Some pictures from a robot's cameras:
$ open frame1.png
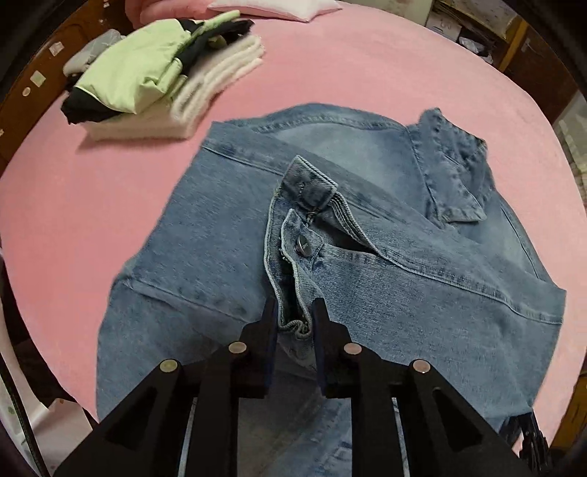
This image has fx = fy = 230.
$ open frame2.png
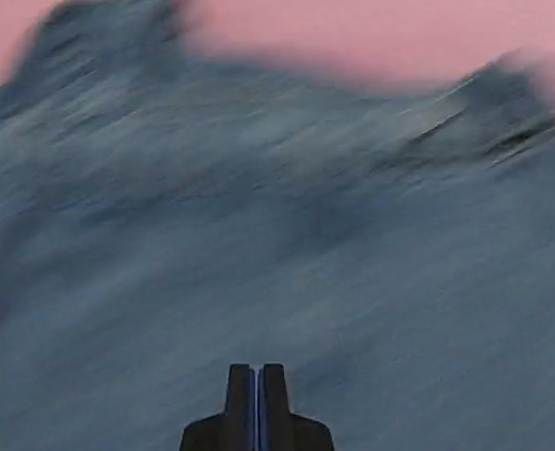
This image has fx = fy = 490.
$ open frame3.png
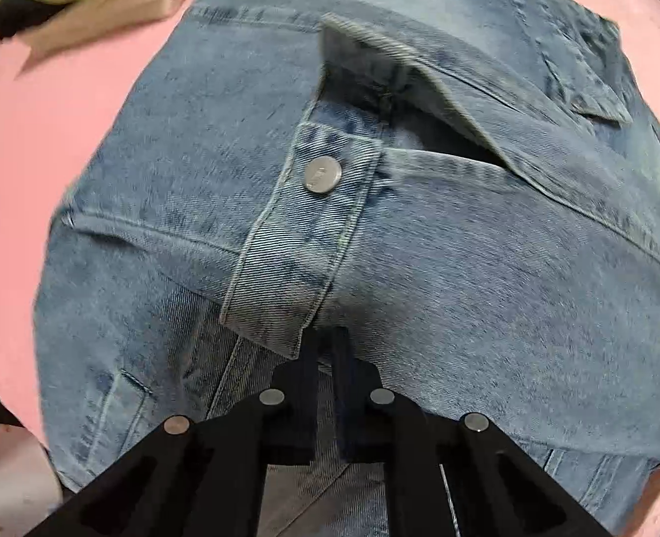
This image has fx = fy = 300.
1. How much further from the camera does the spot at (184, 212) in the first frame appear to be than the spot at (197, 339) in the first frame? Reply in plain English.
Seen from the camera, the spot at (184, 212) in the first frame lies further off than the spot at (197, 339) in the first frame by about 0.027 m.
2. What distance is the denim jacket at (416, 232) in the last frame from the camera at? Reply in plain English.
Relative to the camera, the denim jacket at (416, 232) in the last frame sits at a depth of 0.105 m.
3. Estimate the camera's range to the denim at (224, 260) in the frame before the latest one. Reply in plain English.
The estimated depth of the denim at (224, 260) in the frame before the latest one from the camera is 0.188 m.
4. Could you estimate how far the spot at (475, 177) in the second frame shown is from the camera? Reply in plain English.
The depth at the spot at (475, 177) in the second frame shown is 0.185 m.
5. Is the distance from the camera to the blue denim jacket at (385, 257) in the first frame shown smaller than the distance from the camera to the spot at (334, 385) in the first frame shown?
nope
